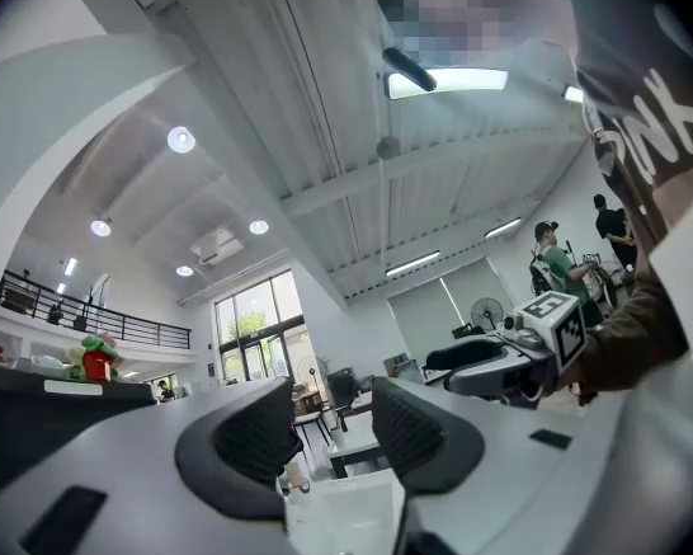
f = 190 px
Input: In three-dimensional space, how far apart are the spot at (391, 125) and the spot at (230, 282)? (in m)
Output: 6.53 metres
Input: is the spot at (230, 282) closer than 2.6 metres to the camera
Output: No
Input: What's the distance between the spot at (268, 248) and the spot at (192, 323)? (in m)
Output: 4.32 metres
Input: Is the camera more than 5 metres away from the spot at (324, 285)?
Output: No
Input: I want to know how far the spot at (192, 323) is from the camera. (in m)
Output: 5.91 metres
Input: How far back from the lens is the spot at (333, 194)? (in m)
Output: 1.84 metres
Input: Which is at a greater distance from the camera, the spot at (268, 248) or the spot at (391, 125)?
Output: The spot at (268, 248)
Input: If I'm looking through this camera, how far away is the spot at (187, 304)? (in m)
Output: 6.02 metres
